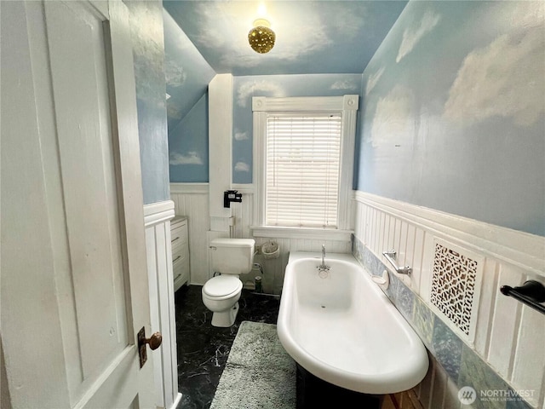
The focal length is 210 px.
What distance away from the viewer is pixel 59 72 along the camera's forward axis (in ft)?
1.38

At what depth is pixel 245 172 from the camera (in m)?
2.36

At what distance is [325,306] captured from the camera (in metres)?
2.03

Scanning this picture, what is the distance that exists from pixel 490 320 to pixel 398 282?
2.10ft

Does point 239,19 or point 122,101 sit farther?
point 239,19

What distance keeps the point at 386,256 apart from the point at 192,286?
219cm

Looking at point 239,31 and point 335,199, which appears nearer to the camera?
point 239,31

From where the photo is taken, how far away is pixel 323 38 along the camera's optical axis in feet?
5.24

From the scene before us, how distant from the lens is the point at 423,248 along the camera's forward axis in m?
1.09

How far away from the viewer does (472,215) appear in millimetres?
796

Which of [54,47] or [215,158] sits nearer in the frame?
[54,47]

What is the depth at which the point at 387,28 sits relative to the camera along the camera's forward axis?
1.48 m

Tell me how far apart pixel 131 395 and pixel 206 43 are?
2.13m

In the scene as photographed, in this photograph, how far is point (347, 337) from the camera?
1.63 m

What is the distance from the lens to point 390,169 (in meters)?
1.48

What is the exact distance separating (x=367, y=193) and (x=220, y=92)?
1.79m

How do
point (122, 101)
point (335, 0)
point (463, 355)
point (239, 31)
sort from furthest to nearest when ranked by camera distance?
point (239, 31)
point (335, 0)
point (463, 355)
point (122, 101)

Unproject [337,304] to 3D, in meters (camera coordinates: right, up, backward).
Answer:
(0.61, -0.94, -2.02)

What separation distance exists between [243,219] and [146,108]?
63.7 inches

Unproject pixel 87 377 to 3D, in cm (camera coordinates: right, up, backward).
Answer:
(-42, -39, -48)

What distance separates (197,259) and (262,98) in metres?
1.98

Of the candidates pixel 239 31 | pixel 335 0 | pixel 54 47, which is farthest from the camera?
pixel 239 31

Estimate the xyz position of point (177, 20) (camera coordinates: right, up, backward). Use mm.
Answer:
(-641, 1245, -1443)
